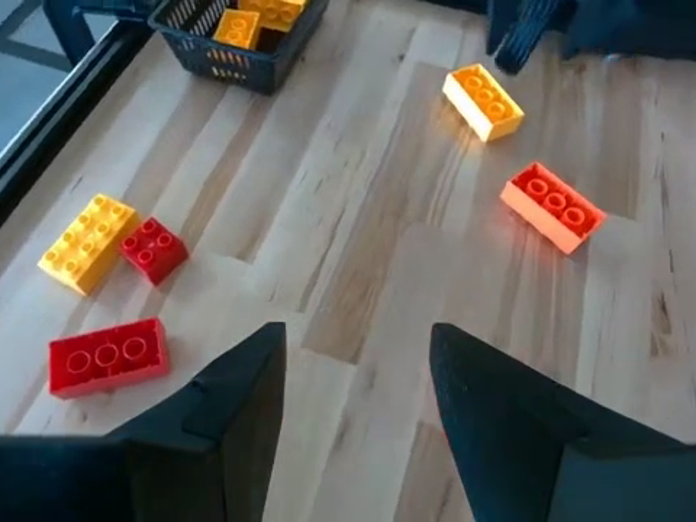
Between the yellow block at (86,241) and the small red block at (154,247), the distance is 4.5 cm.
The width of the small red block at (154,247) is 3.8 cm.
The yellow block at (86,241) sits 31.2 cm from the camera.
